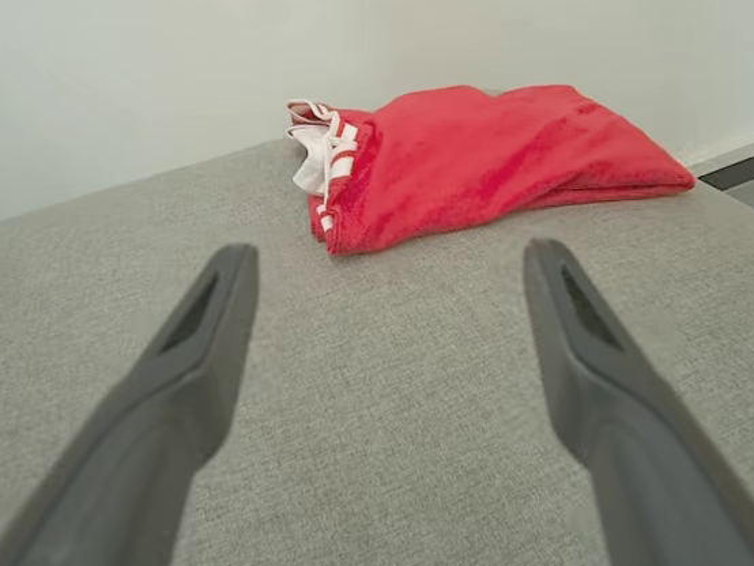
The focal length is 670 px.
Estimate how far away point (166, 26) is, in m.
0.623
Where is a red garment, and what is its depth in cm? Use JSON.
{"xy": [459, 157], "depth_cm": 37.0}
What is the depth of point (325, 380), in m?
0.269
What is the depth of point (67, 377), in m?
0.287
